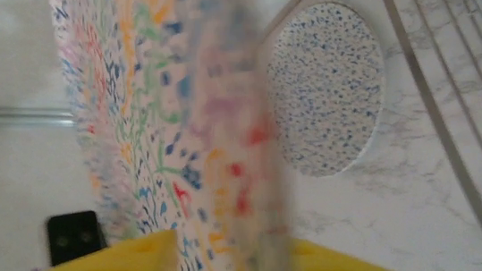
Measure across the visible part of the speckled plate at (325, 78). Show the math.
Real size: about 24.3 cm
Opposite edges: (322, 4), (330, 174)
Size in the image = sqrt((330 - 322)^2 + (174 - 4)^2) = 170 px
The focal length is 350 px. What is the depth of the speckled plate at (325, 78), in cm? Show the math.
Distance from the camera = focal length * real size / size in the image = 350 * 24.3 / 170 = 50.0 cm
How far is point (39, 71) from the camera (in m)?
0.651
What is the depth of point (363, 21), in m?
0.442
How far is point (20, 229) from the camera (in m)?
0.729
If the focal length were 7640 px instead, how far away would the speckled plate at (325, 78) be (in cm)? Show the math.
Distance from the camera = focal length * real size / size in the image = 7640 * 24.3 / 170 = 1092.1 cm
